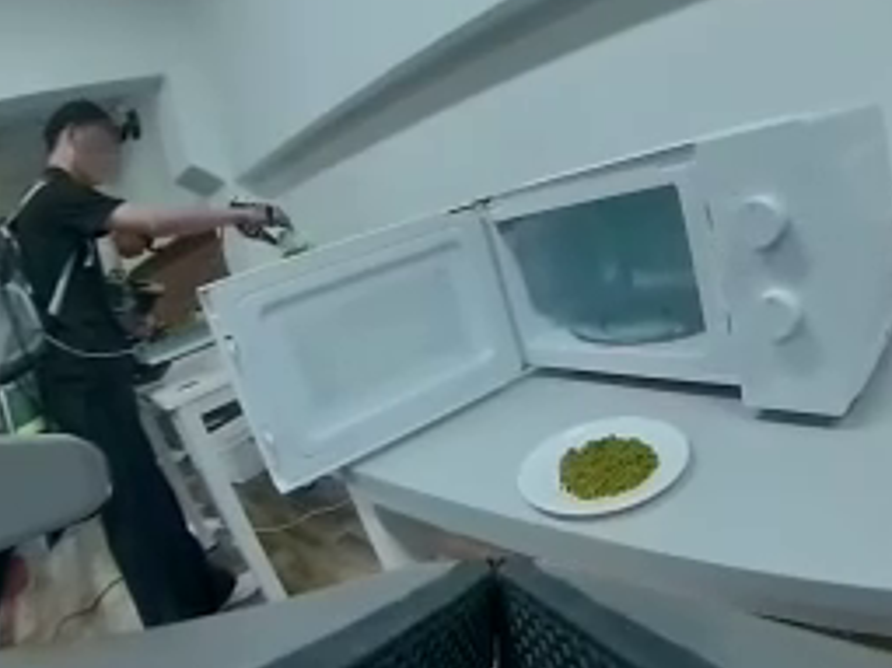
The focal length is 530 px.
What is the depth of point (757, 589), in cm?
29.2
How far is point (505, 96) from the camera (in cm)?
153.5
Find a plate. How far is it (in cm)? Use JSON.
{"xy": [543, 470], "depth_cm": 47.4}
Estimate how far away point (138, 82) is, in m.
2.310
